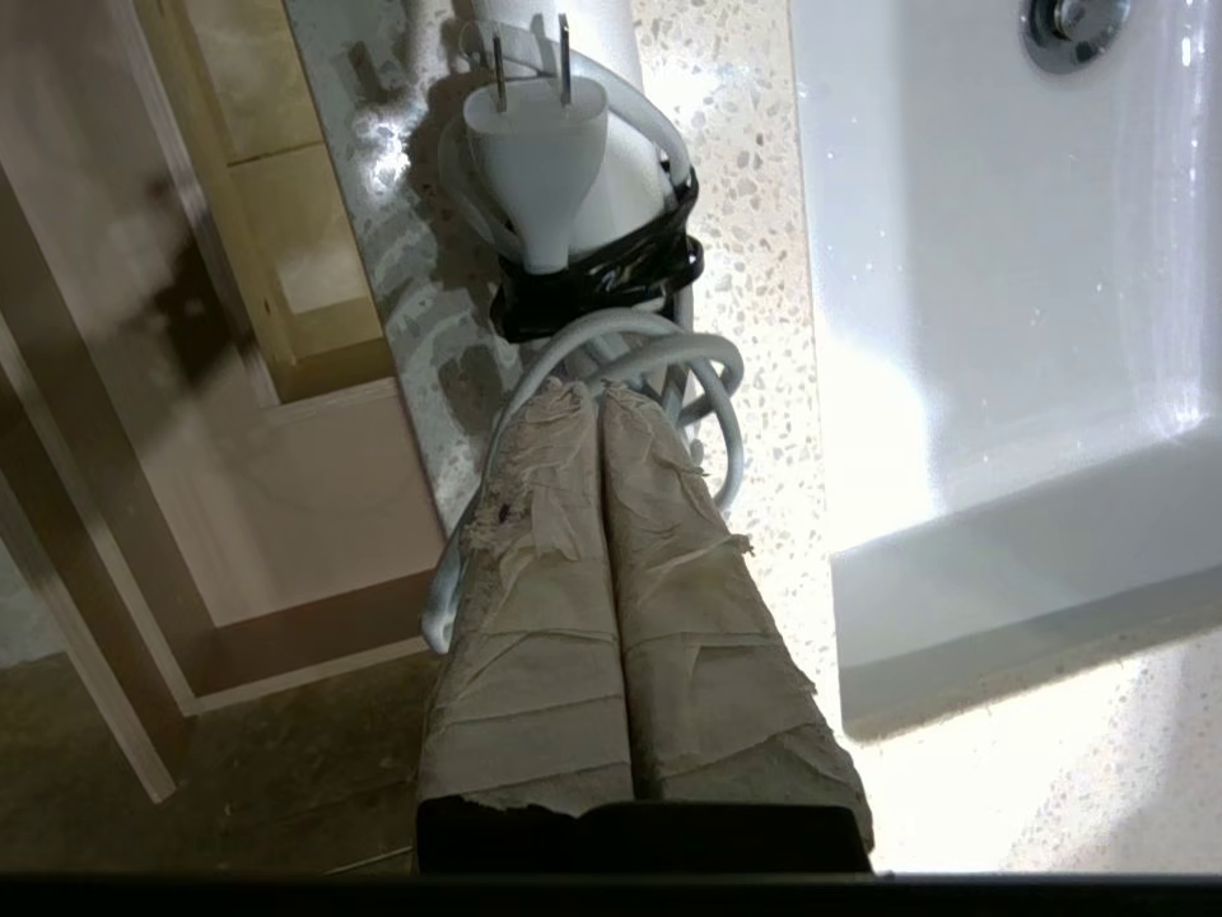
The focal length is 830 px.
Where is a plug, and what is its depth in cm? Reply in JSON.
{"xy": [539, 122], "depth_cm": 17.5}
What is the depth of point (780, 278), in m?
0.252
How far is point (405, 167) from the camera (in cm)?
21.3
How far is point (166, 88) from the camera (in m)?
0.649
